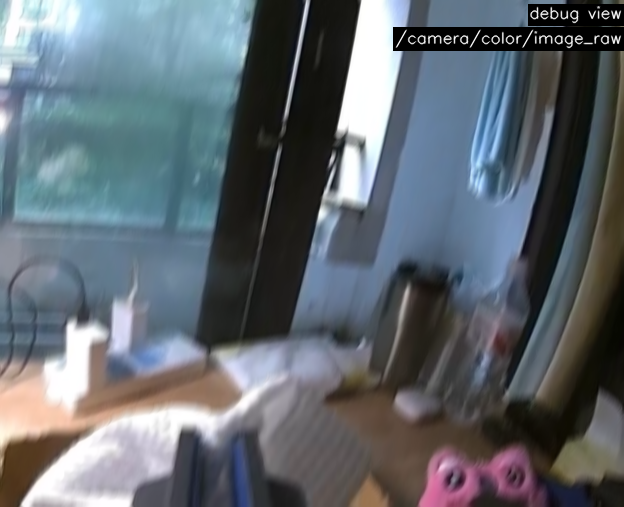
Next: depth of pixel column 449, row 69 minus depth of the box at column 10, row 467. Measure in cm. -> It's 215.2 centimetres farther away.
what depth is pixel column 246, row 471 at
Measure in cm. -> I'd estimate 9.2 centimetres.
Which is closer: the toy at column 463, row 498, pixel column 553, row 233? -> I'd say the toy at column 463, row 498.
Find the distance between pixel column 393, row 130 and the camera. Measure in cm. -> I'd estimate 234.4 centimetres.
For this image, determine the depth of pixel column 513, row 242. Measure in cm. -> Around 225.4 centimetres.
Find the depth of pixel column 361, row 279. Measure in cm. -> I'd estimate 256.4 centimetres.
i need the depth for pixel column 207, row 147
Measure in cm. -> Roughly 61.9 centimetres from the viewpoint.
